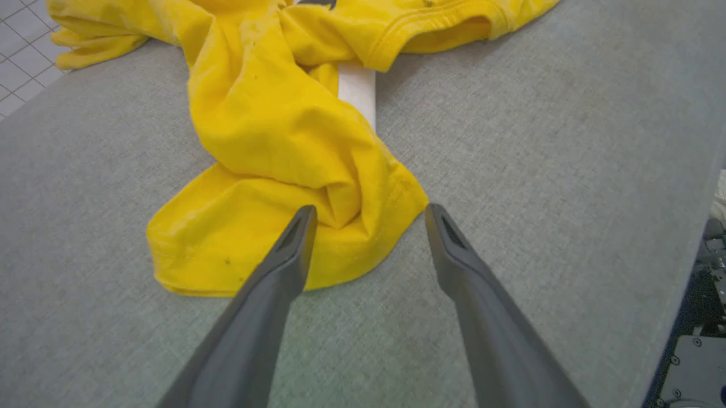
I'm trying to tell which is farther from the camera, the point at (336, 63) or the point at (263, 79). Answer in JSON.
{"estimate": "point at (336, 63)"}

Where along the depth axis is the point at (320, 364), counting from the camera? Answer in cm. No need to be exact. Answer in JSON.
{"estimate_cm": 10}

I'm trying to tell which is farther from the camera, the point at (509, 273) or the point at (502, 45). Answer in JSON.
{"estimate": "point at (502, 45)"}

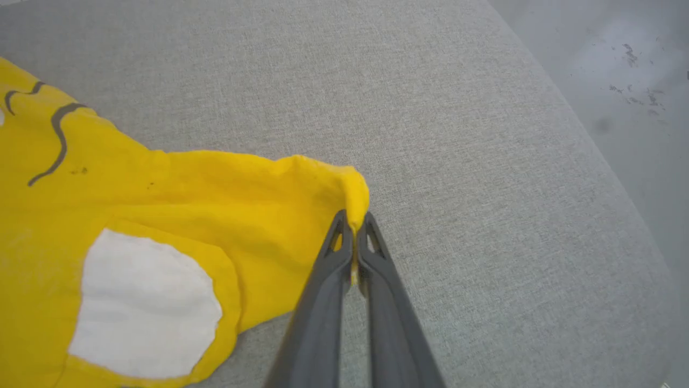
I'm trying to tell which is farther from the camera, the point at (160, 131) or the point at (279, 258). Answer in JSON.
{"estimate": "point at (160, 131)"}

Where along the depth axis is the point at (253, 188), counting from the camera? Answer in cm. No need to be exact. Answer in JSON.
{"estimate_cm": 14}

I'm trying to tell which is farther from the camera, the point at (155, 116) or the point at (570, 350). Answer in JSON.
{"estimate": "point at (155, 116)"}

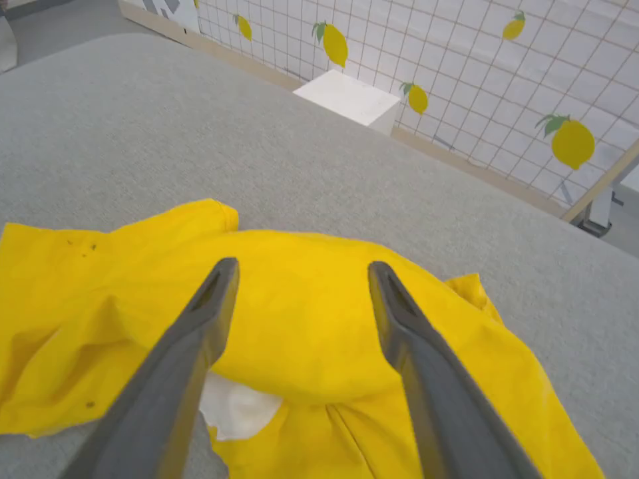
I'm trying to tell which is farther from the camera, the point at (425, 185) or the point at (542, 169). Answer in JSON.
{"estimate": "point at (542, 169)"}

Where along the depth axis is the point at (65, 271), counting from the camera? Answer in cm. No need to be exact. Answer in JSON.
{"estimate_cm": 21}

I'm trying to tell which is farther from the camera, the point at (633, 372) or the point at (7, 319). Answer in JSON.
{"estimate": "point at (633, 372)"}

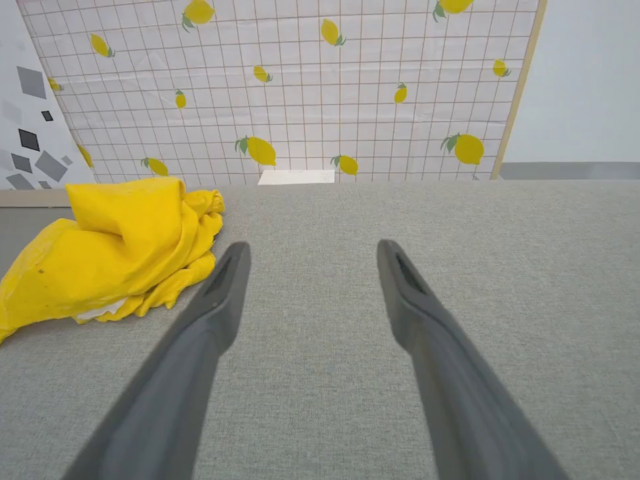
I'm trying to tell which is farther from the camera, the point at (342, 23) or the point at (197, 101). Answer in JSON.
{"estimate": "point at (197, 101)"}

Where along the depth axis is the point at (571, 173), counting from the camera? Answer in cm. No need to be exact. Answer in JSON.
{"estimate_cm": 115}

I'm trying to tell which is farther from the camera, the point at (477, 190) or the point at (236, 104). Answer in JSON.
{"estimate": "point at (236, 104)"}

